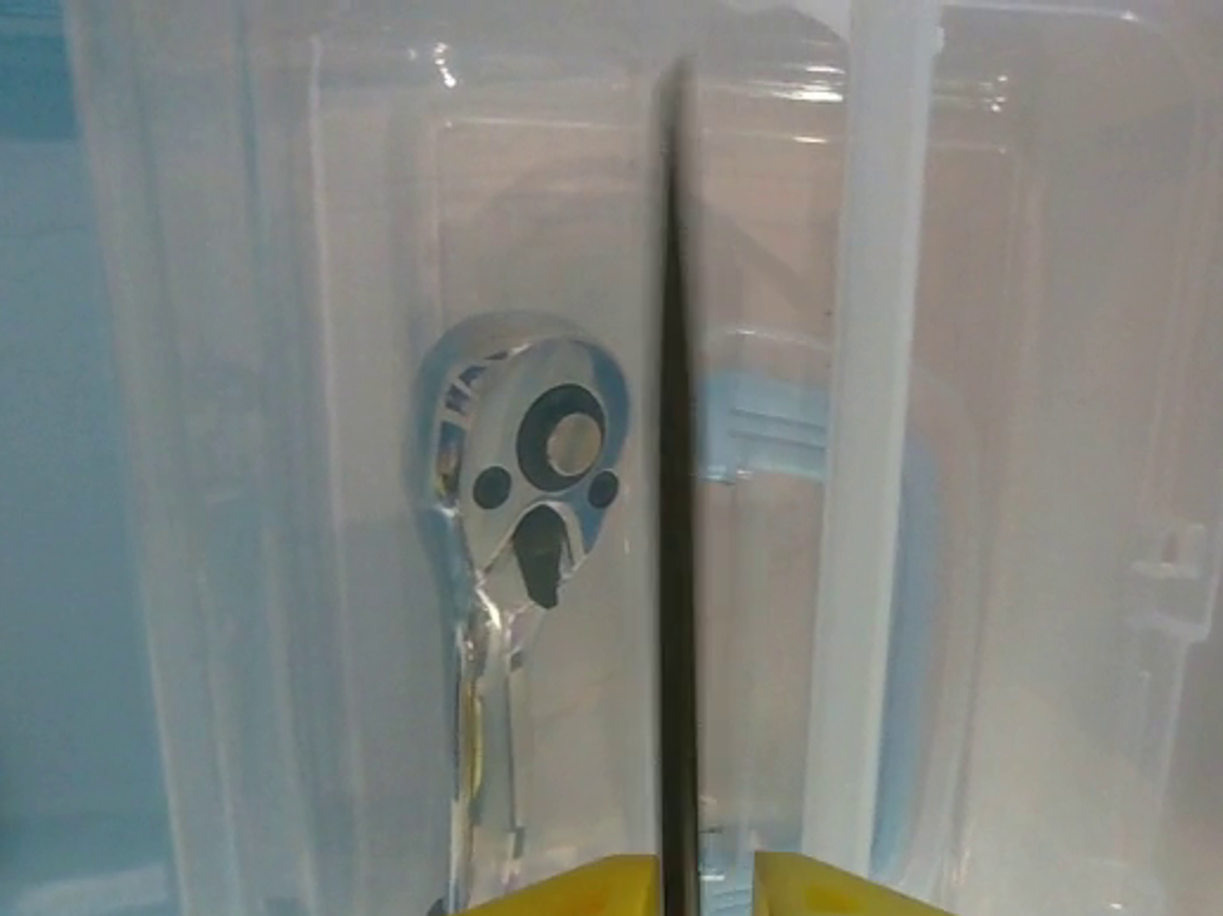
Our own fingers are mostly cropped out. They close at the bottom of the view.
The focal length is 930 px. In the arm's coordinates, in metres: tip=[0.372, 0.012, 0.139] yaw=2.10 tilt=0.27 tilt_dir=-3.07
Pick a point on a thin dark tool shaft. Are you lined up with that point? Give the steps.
Thin dark tool shaft: pixel (677, 474)
Where the gripper would land: (640, 598)
Offset right in the image: about 0.008 m
Offset up in the image: about 0.028 m
Image right, in the arm's axes = (cos(yaw), sin(yaw)) = (cos(2.10), sin(2.10)) = (-0.505, 0.863)
Image up, in the arm's axes = (-sin(yaw), cos(yaw)) = (-0.863, -0.505)
Move = offset right * image right + offset up * image up = 0.008 * (-0.505, 0.863) + 0.028 * (-0.863, -0.505) = (-0.028, -0.007) m
Target = tip + move = (0.372, 0.012) + (-0.028, -0.007) = (0.344, 0.005) m
Length of the move = sqrt((-0.028)^2 + (-0.007)^2) = 0.029 m
Lined up (within 0.02 m)? 0.029 >= 0.02, so no
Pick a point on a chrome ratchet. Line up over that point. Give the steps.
Chrome ratchet: pixel (519, 512)
Where the gripper would land: (640, 598)
Offset right in the image: about -0.019 m
Offset up in the image: about 0.034 m
Image right, in the arm's axes = (cos(yaw), sin(yaw)) = (cos(2.10), sin(2.10)) = (-0.505, 0.863)
Image up, in the arm's axes = (-sin(yaw), cos(yaw)) = (-0.863, -0.505)
Move = offset right * image right + offset up * image up = -0.019 * (-0.505, 0.863) + 0.034 * (-0.863, -0.505) = (-0.020, -0.034) m
Target = tip + move = (0.372, 0.012) + (-0.020, -0.034) = (0.352, -0.022) m
Length of the move = sqrt((-0.020)^2 + (-0.034)^2) = 0.039 m
Already lined up (within 0.02 m)? 0.039 >= 0.02, so no
